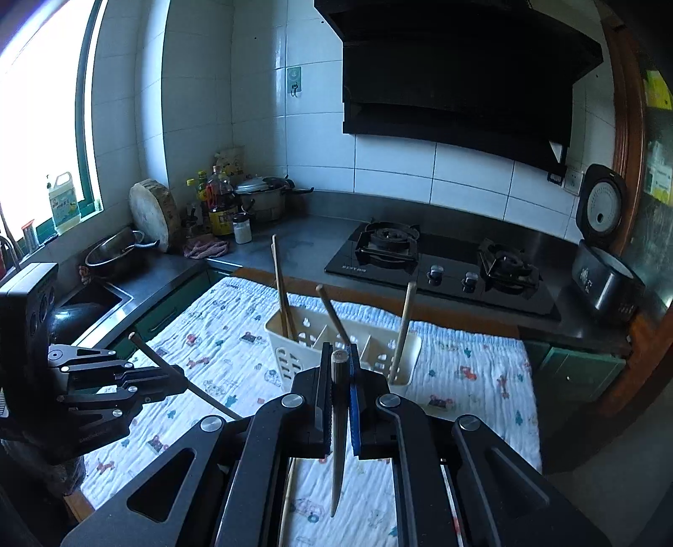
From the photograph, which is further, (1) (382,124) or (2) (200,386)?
(1) (382,124)

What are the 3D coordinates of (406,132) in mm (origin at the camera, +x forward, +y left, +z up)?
(810, -264, 570)

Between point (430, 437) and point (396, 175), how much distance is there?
1059 mm

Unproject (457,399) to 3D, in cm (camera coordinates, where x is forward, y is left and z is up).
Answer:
(37.2, -20.4, -19.0)

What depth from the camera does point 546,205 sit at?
2.517ft

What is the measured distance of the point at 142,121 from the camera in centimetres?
72.0

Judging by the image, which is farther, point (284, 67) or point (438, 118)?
point (284, 67)

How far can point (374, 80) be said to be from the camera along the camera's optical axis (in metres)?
0.707

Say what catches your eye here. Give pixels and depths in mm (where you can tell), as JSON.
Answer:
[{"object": "sink", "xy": [97, 294]}, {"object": "light chopstick", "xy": [338, 420], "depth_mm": 102}]

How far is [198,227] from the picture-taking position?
3.015ft

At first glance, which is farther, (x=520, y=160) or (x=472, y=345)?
(x=520, y=160)

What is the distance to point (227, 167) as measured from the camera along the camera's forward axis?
1.086 metres

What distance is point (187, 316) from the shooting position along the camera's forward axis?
54.9cm

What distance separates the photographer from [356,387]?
3.42 inches

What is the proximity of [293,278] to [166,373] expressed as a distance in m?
0.542

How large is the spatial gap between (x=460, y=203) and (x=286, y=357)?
3.074 feet

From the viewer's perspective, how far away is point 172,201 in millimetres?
749

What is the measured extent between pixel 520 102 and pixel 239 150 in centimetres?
125.5
